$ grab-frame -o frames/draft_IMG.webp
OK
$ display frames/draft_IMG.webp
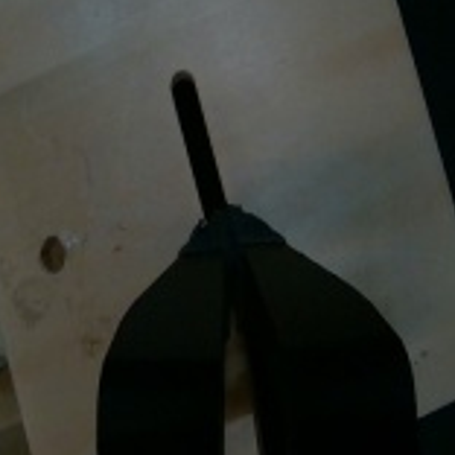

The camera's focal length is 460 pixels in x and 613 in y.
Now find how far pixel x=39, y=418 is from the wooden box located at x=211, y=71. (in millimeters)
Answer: About 95 mm apart.
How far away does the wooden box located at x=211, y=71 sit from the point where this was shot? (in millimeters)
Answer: About 138 mm.
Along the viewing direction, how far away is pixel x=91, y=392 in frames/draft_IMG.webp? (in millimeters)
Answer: Maybe 140 mm.
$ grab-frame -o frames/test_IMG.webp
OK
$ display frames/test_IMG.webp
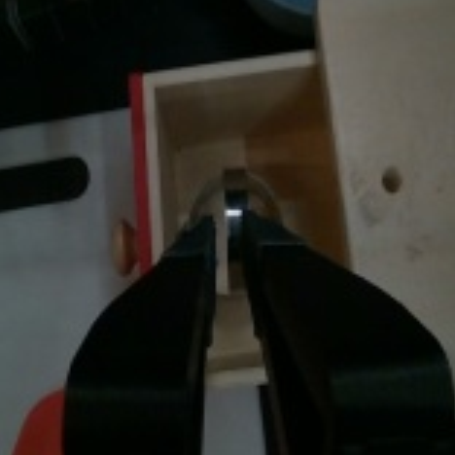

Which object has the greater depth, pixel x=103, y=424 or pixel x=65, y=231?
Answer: Pixel x=65, y=231 sits farther back.
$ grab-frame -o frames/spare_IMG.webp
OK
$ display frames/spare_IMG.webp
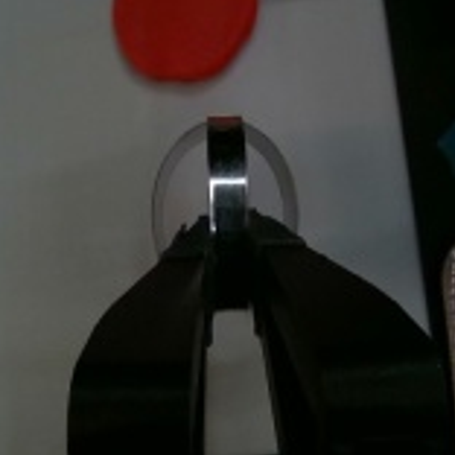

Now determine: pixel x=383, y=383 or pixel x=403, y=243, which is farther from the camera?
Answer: That's pixel x=403, y=243.
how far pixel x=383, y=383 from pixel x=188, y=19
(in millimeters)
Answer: It's about 202 mm.
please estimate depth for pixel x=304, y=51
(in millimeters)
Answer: I'd estimate 247 mm.
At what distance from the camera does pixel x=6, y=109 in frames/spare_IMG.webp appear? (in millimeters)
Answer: Looks like 257 mm.
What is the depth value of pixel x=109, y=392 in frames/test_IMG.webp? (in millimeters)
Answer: 72 mm, roughly.
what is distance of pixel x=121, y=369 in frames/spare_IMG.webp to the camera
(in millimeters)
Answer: I'd say 75 mm.
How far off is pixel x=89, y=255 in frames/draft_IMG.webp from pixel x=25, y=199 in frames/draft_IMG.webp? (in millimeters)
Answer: Straight line: 24 mm.
